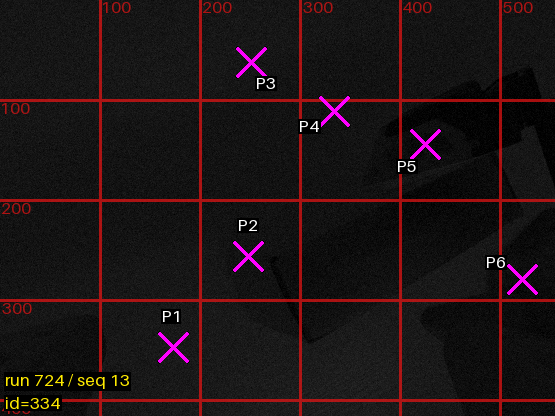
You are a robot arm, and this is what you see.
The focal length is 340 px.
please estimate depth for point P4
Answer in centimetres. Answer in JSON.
{"answer_cm": 29.9}

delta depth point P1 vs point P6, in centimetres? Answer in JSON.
{"answer_cm": 13.4}

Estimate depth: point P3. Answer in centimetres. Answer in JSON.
{"answer_cm": 28.3}

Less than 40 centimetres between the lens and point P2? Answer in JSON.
{"answer": true}

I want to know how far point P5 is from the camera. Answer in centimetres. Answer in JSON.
{"answer_cm": 15.3}

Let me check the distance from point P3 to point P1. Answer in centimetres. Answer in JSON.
{"answer_cm": 22.5}

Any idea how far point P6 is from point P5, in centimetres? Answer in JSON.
{"answer_cm": 8.3}

